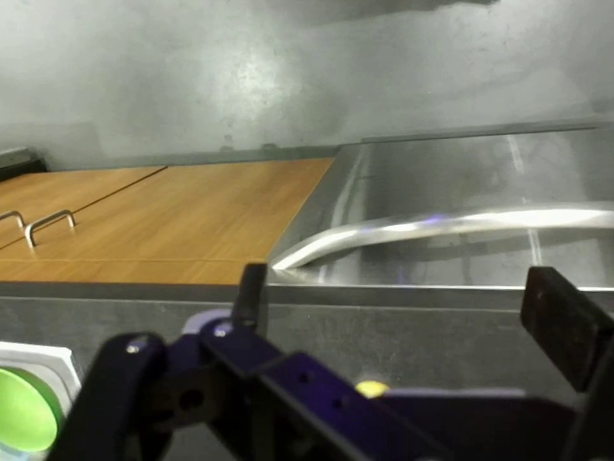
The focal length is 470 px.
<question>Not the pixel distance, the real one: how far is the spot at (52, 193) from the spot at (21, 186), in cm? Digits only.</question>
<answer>18.9</answer>
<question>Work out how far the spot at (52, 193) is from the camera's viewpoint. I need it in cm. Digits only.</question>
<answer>108.8</answer>
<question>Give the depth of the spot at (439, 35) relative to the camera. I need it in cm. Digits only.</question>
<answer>109.1</answer>
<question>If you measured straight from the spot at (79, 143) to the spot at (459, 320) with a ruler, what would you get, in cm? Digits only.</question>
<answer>133.5</answer>
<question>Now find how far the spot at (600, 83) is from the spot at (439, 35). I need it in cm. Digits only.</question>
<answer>37.4</answer>
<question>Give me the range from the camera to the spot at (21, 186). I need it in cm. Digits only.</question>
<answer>120.8</answer>
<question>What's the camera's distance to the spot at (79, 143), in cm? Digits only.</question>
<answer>140.4</answer>
